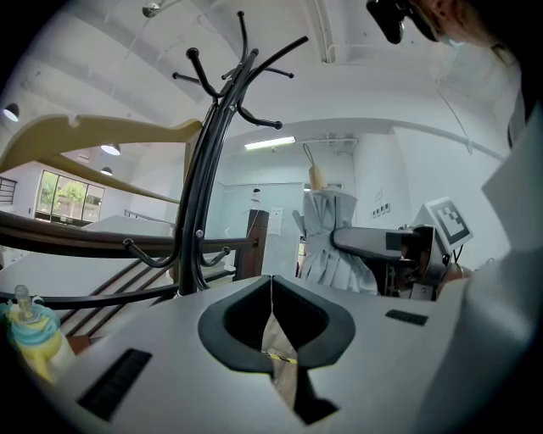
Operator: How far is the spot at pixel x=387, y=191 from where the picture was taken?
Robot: About 1.070 metres from the camera.
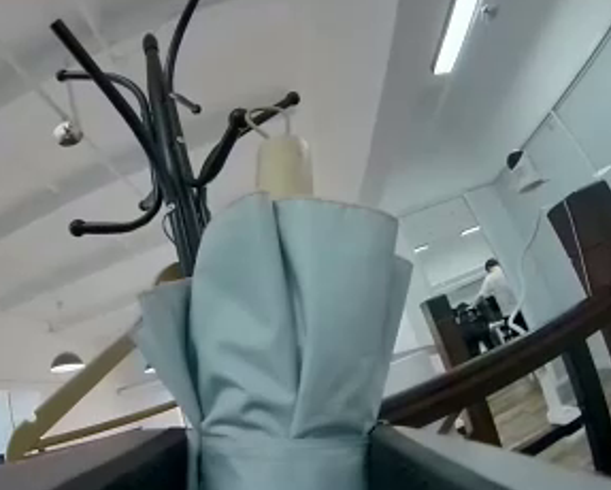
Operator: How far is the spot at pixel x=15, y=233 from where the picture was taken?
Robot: About 2.936 metres from the camera.
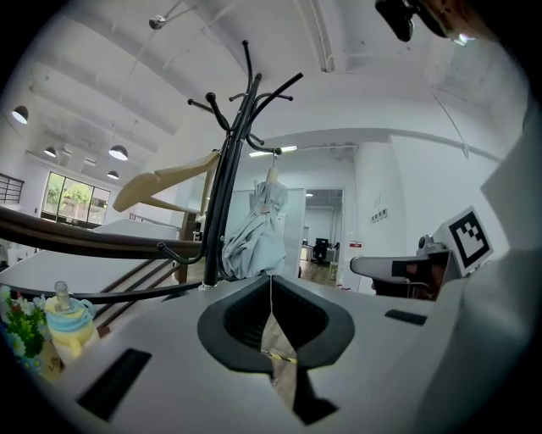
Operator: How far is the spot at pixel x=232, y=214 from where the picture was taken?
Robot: About 3.763 metres from the camera.
